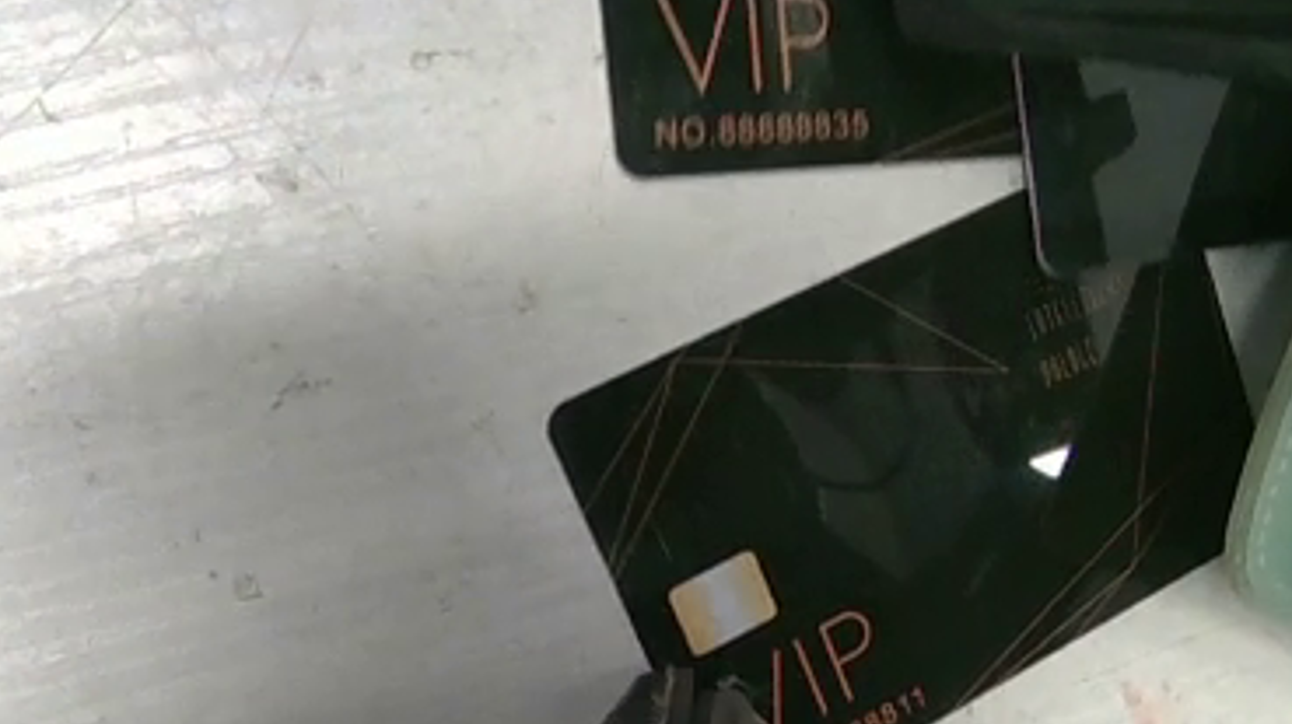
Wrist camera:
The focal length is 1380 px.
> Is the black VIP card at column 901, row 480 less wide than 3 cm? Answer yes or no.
no
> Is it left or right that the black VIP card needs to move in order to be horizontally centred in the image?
left
